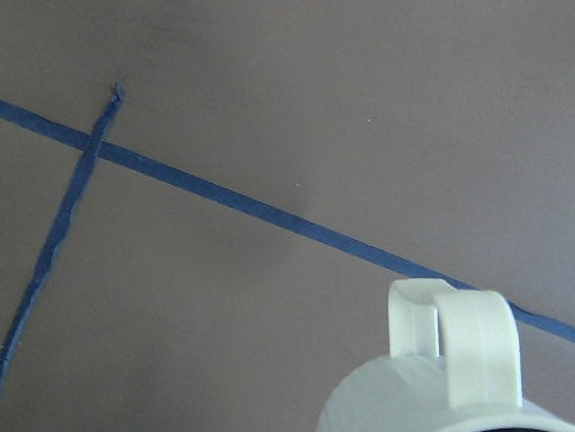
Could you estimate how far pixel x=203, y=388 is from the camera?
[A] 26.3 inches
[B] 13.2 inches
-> B
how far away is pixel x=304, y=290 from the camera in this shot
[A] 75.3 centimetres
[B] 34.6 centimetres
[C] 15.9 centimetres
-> B
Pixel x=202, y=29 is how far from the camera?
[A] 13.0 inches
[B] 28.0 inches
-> A
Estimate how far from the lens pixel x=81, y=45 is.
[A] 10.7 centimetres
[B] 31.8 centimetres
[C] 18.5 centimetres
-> B
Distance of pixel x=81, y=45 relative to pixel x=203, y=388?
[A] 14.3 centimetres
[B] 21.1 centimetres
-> B
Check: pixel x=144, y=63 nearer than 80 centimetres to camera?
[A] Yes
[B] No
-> A
